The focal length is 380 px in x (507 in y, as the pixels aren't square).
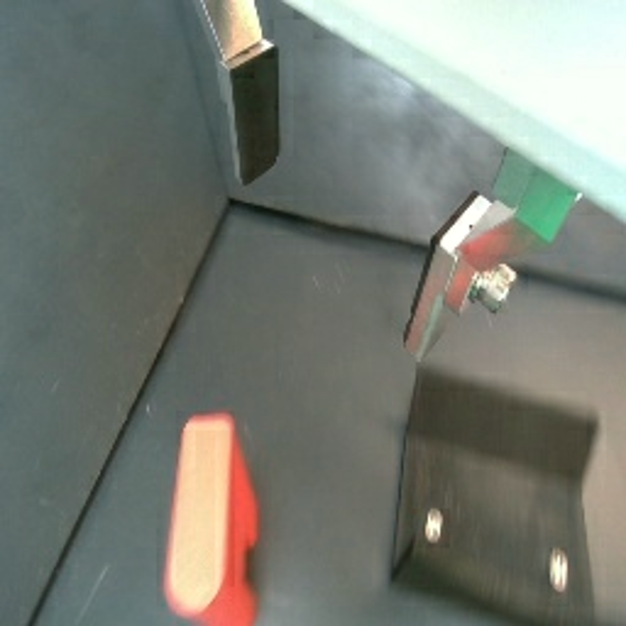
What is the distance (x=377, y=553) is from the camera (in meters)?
0.25

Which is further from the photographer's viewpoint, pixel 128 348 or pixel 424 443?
pixel 128 348

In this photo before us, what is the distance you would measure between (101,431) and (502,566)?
0.28 metres

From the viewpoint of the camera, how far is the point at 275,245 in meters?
0.38

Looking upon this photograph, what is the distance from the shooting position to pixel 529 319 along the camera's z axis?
33.1 centimetres

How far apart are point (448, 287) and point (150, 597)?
23.6 centimetres

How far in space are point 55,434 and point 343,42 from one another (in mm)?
338

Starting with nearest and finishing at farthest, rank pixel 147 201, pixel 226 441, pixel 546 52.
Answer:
pixel 546 52
pixel 226 441
pixel 147 201

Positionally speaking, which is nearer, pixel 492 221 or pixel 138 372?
pixel 492 221

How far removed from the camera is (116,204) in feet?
1.02

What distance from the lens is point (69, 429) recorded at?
10.34 inches

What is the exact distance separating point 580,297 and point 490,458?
0.533 feet

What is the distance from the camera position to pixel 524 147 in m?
0.07

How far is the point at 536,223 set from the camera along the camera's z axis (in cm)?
9.5

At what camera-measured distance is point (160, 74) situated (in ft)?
1.19

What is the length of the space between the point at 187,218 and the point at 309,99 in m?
0.15

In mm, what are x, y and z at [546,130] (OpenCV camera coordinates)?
(39, -23, 62)

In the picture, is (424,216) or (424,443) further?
(424,216)

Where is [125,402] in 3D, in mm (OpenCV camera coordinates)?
(-138, 50, 293)

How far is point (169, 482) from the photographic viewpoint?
0.28 m

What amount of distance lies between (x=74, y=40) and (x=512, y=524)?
42.6 cm

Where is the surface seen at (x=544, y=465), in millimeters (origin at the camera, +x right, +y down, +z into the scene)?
(164, 78, 261)

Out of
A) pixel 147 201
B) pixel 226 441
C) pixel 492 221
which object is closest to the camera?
pixel 492 221
